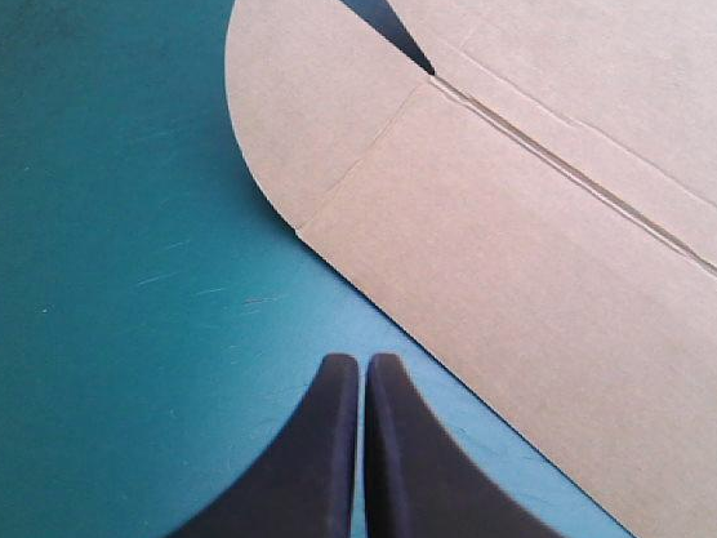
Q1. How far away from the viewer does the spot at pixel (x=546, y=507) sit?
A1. Approx. 257 mm

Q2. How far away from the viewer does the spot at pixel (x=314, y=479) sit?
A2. Approx. 79 mm

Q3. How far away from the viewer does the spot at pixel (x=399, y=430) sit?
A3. Approx. 91 mm

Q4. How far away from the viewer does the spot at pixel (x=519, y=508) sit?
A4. Approx. 74 mm

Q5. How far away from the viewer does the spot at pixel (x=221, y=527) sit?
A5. Approx. 68 mm

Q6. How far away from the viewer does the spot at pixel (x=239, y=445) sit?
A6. Approx. 270 mm

